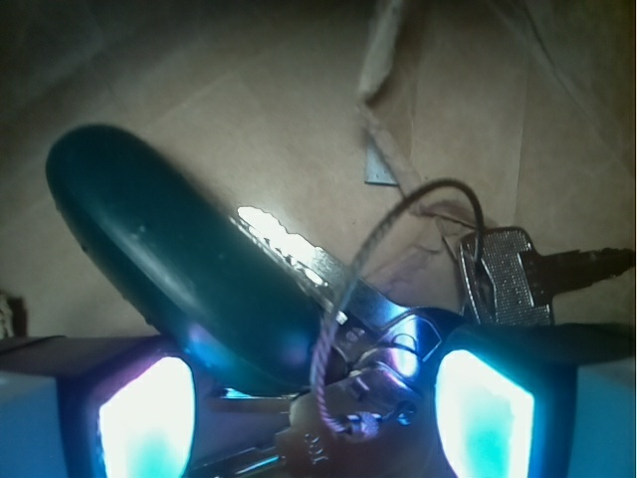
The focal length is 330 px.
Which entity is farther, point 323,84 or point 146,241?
point 323,84

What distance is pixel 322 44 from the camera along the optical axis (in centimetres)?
8.5

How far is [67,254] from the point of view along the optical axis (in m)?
0.077

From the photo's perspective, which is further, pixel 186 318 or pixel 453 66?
pixel 453 66

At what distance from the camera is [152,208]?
63mm

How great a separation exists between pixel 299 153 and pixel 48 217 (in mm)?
64

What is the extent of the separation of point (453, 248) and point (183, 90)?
7.8 centimetres

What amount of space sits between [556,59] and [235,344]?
4.09 inches

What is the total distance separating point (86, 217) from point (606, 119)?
0.125 m

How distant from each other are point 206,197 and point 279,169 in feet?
0.062

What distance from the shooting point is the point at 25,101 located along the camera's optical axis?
7.4cm

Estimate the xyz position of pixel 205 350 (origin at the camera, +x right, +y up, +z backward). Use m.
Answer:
(-0.018, -0.020, -0.061)

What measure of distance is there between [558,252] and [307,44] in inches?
3.26

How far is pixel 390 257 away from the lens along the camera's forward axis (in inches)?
3.06

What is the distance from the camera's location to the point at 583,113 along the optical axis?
78 millimetres

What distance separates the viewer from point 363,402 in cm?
6.9

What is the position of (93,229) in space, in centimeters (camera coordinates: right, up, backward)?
(-4.0, 0.3, -6.1)

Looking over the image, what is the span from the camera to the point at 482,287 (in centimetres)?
7.4

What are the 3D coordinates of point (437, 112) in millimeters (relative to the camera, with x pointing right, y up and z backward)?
(34, 33, -81)

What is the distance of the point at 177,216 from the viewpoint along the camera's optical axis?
0.213 feet
